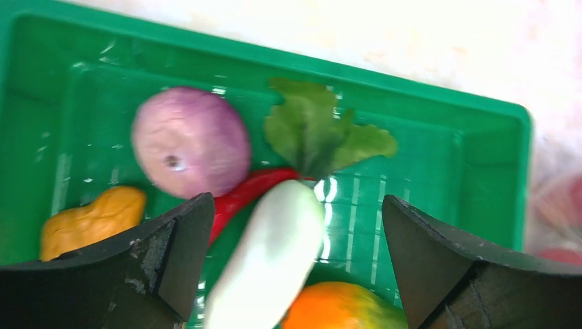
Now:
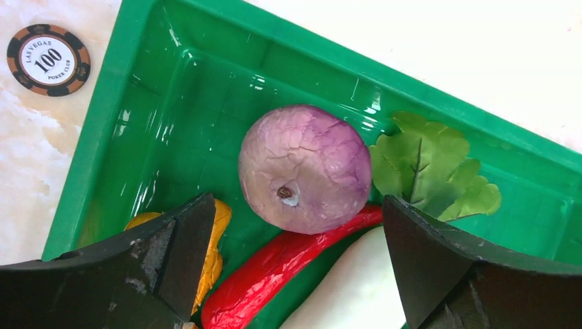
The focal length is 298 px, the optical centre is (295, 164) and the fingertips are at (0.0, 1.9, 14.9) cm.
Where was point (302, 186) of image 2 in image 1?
[184, 151]
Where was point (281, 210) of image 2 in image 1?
[173, 177]
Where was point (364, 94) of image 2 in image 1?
[236, 69]
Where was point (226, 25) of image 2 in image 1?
[87, 31]
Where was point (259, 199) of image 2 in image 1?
[155, 173]
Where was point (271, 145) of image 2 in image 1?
[150, 122]
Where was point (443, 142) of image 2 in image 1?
[318, 98]
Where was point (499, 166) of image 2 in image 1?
[382, 112]
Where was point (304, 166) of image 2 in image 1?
[180, 134]
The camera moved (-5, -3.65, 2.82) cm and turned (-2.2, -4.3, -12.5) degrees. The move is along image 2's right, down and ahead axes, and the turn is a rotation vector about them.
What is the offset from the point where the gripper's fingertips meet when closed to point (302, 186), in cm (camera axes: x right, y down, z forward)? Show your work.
Same point in image 1: (184, 151)
Lens distortion: small
Corrected for the turn = (184, 151) rotated by (2.2, 4.3, 12.5) degrees = (215, 119)
Disparity in x = 215 - 302 = -87 px
Pixels from centre = 215 - 295 = -80 px
Depth = (focal length * move right - pixels from centre * move ahead) / disparity = (298 * (-5) - (-80) * 2.82) / (-87) = (-1490 - (-225.6)) / (-87) = -1264.4 / (-87) = 14.5 cm
Right of the camera = (x - centre x) * depth / focal length = (302 - 295) * 14.5 / 298 = 0.3 cm
Down from the camera = (y - centre y) * depth / focal length = (186 - 164) * 14.5 / 298 = 1.1 cm
Offset = (right, down, depth) - fingertips = (0.3, 1.1, 14.5) - (0.0, 1.9, 14.9) = (0.3, -0.8, -0.4) cm
Between the fingers? yes
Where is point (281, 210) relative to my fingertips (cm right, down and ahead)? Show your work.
Same point in image 1: (173, 177)
Lens distortion: small
Corrected for the turn = (173, 177) rotated by (2.2, 4.3, 12.5) degrees = (199, 142)
Disparity in x = 199 - 281 = -82 px
Pixels from centre = 199 - 295 = -96 px
Depth = (focal length * move right - pixels from centre * move ahead) / disparity = (298 * (-5) - (-96) * 2.82) / (-82) = (-1490 - (-270.72)) / (-82) = -1219.28 / (-82) = 14.9 cm
Right of the camera = (x - centre x) * depth / focal length = (281 - 295) * 14.9 / 298 = -0.7 cm
Down from the camera = (y - centre y) * depth / focal length = (210 - 164) * 14.9 / 298 = 2.3 cm
Offset = (right, down, depth) - fingertips = (-0.7, 2.3, 14.9) - (0.0, 1.9, 14.9) = (-0.7, 0.4, 0.0) cm
Between the fingers? yes
